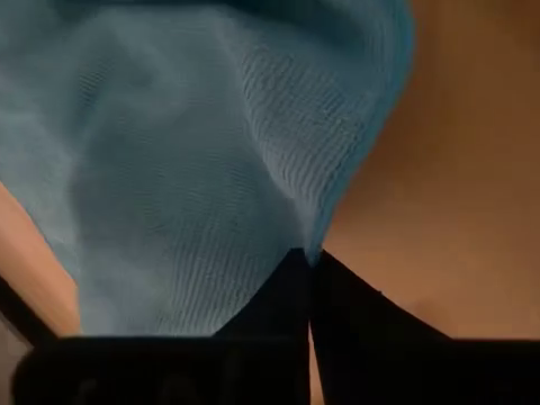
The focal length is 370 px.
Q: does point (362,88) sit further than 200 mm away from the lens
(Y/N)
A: N.
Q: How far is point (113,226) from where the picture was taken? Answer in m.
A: 0.157 m.
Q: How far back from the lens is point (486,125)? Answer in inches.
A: 3.7 in.
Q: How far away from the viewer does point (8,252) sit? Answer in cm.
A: 30.9 cm.
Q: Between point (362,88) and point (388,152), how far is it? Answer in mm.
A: 22 mm.
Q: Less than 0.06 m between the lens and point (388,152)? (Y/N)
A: N.
